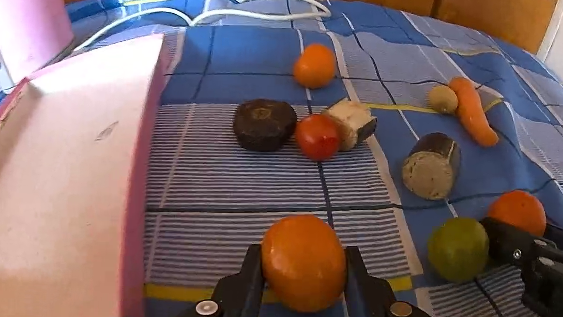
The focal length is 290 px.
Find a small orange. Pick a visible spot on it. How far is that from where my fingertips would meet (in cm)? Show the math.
Where the fingertips would meet: at (301, 252), depth ≈ 13.1 cm
Small orange: at (303, 251), depth ≈ 10.0 cm
Forward = object depth - fingertip depth = 10.0 - 13.1 = -3.1 cm
Right of the fingertips ≈ 0.1 cm
Down from the fingertips ≈ -0.8 cm
Total distance = sqrt(forward^2 + right^2 + down^2) = sqrt((-3.1)^2 + 0.1^2 + (-0.8)^2) = 3.2 cm
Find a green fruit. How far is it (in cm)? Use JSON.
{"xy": [459, 245], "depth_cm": 11.9}
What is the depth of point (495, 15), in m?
0.46
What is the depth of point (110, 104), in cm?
20.1
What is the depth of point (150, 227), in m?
0.14
